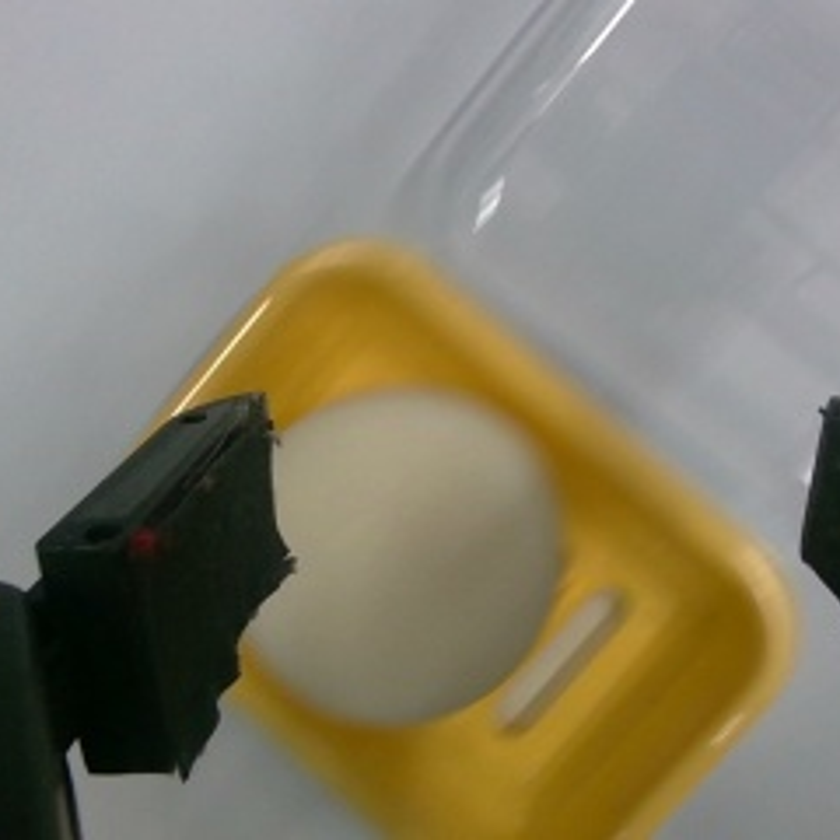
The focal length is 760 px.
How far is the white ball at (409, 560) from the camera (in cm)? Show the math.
True span ≈ 7.6 cm
Edge pixels: (386, 722), (434, 393)
Apparent span = √((434 − 386)² + (722 − 393)²) = 332 px
Distance from the camera = focal length × true span / apparent span = 760 × 7.6 / 332 = 17.4 cm
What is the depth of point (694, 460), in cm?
17.8
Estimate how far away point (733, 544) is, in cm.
14.4
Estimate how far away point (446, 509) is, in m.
0.17
